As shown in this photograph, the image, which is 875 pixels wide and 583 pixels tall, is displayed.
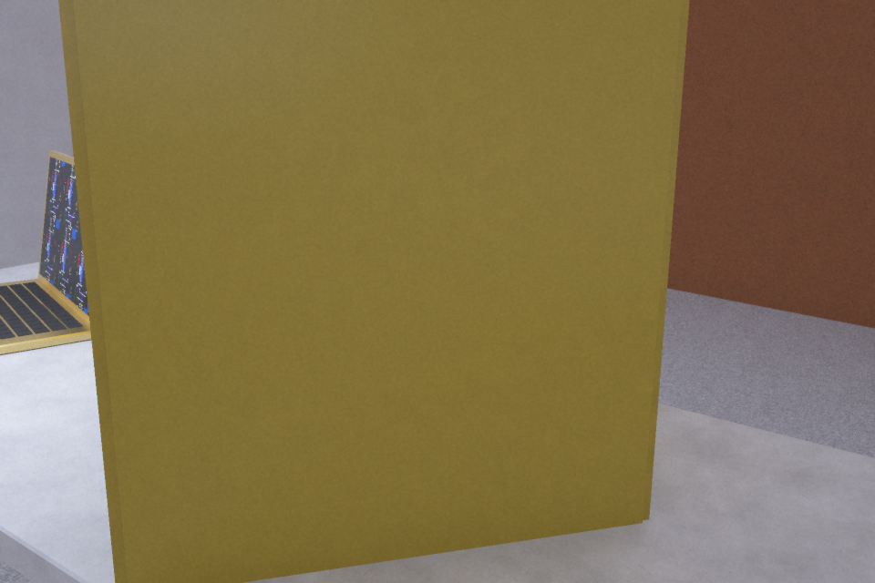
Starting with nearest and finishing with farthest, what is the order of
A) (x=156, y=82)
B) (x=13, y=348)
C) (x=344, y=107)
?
(x=156, y=82) → (x=344, y=107) → (x=13, y=348)

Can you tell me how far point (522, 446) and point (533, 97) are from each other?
0.236 meters

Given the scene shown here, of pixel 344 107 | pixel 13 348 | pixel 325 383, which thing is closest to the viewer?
pixel 344 107

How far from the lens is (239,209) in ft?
1.675

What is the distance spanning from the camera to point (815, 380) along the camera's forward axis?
322.8 cm

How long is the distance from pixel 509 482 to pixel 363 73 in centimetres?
29.3

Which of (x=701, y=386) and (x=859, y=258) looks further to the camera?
(x=859, y=258)

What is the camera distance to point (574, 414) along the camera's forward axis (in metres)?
0.609

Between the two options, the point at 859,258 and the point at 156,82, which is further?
the point at 859,258

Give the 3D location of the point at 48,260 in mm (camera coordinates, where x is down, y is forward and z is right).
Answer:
(-45, 1251, -555)

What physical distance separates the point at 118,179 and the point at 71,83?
56 millimetres

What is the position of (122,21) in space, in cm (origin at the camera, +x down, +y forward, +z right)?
(-14.5, 46.9, -16.9)

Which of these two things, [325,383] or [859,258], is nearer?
[325,383]

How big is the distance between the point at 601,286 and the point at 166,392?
0.287 metres

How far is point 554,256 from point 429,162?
0.106 metres

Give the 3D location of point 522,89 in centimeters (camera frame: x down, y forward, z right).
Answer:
(-12.4, 54.0, 5.3)

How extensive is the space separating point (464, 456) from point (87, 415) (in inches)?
16.76

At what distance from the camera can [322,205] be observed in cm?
52.3

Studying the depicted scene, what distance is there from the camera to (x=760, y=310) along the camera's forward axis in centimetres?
413.7

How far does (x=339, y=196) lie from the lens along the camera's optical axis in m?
0.525

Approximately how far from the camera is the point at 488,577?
578mm

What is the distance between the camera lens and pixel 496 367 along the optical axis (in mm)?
583

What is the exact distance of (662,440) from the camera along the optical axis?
0.790m
